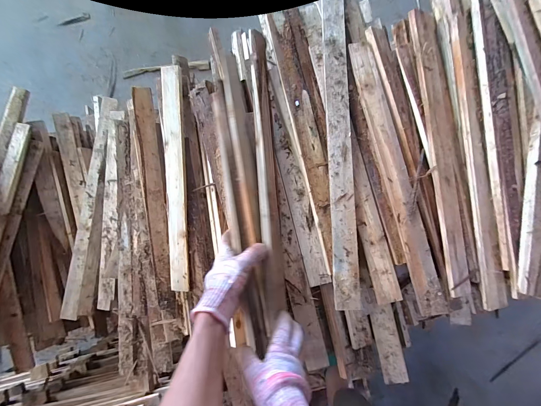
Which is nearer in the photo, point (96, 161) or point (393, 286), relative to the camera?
point (393, 286)

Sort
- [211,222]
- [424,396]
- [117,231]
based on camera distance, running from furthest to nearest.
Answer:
[424,396] → [117,231] → [211,222]

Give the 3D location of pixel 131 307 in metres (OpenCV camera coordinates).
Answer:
(-0.343, 0.257, 0.654)

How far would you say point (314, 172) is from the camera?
1.569 feet

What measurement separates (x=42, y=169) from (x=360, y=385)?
1157mm

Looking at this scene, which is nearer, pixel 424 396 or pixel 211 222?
pixel 211 222

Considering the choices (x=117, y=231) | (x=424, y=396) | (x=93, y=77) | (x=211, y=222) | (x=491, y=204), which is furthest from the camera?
(x=93, y=77)

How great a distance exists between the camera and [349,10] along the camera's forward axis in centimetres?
53.3

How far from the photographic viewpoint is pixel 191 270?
0.582m

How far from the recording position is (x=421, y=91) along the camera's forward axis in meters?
0.466

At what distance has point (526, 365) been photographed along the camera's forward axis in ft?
4.119

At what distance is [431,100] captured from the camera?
459 mm

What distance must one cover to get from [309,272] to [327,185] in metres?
0.162

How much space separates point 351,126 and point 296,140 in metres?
0.107

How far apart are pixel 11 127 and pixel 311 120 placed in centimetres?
76.8

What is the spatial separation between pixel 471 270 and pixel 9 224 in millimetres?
1027

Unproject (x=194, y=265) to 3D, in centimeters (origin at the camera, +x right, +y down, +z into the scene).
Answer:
(-16.8, 13.8, 58.5)

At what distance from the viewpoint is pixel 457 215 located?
1.472 feet

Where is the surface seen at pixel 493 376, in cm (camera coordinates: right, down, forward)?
(105.4, 81.9, 125.5)

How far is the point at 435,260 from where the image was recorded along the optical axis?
46.5 cm

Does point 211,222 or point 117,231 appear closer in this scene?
point 211,222

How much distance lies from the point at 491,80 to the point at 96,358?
1.413 meters

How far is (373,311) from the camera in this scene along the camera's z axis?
0.493m
